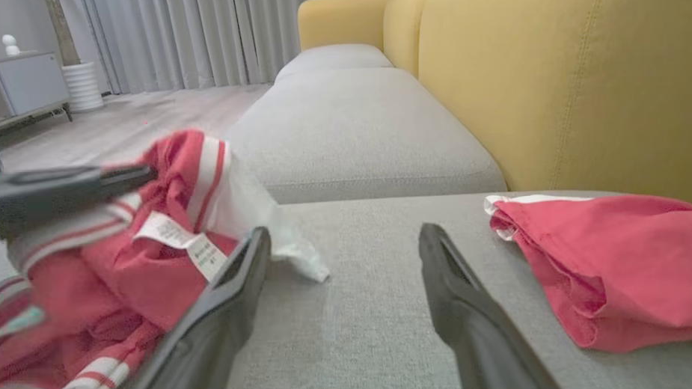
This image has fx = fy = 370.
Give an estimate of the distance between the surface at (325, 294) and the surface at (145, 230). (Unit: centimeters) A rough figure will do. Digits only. 13
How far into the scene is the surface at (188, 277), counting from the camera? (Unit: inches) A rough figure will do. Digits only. 8
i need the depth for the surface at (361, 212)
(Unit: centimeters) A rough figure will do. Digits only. 39
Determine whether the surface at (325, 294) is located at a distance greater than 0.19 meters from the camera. Yes.
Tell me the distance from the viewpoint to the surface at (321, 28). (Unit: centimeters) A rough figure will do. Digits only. 261
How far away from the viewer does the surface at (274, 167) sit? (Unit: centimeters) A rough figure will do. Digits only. 60
